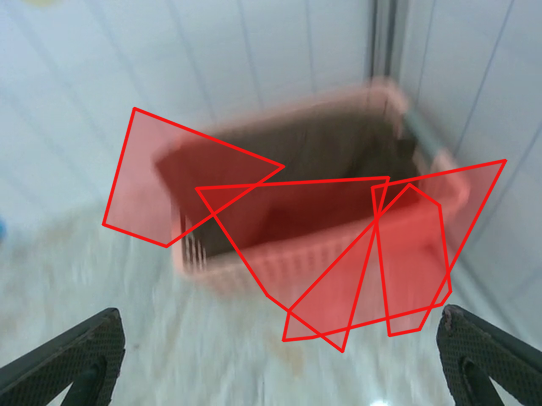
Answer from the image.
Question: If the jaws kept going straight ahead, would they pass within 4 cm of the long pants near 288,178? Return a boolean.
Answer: false

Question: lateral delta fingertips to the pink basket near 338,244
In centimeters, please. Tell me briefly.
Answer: Should be 6.1 cm right.

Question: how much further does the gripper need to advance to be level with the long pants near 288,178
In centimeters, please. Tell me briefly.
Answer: About 25.2 cm along the axis.

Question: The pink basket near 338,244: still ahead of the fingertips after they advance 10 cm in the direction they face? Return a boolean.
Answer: true

